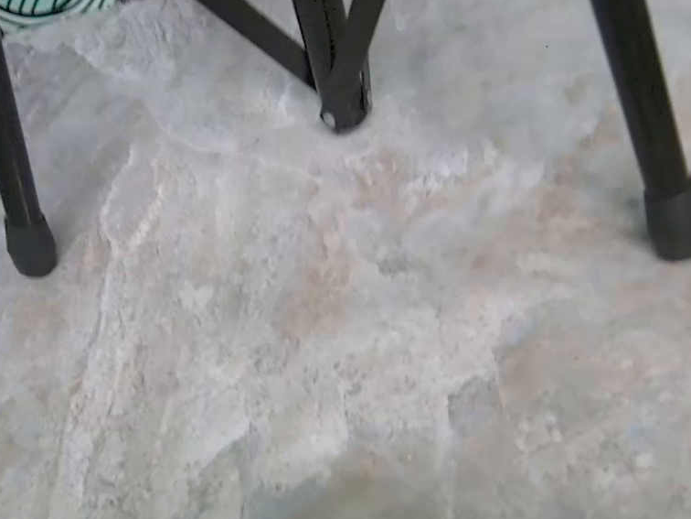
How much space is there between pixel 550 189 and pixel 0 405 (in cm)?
23.0

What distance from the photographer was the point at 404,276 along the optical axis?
0.768 feet

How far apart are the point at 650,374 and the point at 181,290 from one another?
0.18 meters

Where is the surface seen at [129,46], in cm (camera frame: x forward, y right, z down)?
(39.7, -12.7, -11.5)

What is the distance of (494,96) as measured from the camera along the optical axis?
0.28 meters

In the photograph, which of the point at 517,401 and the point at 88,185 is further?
the point at 88,185

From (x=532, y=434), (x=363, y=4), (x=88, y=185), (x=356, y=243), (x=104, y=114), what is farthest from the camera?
(x=104, y=114)

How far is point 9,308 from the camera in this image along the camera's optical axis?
10.96 inches

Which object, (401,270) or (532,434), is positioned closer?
(532,434)

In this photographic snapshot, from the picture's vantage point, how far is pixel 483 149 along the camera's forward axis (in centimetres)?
26.6

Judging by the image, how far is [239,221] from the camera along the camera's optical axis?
276mm

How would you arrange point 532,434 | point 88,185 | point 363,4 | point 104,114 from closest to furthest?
point 532,434, point 363,4, point 88,185, point 104,114

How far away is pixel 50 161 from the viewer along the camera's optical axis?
0.34m

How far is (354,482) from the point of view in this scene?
18.6cm

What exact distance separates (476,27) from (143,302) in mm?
203

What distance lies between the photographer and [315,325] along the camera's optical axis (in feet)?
0.75

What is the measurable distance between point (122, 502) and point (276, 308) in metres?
0.08

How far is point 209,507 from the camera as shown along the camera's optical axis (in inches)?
7.61

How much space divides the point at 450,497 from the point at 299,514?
0.05 m

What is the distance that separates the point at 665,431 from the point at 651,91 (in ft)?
0.31

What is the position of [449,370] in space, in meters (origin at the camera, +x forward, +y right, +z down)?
(0.203, 0.035, 0.036)

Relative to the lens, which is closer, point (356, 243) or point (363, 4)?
point (363, 4)

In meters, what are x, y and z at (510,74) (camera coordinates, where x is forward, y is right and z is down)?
(0.292, 0.077, -0.077)
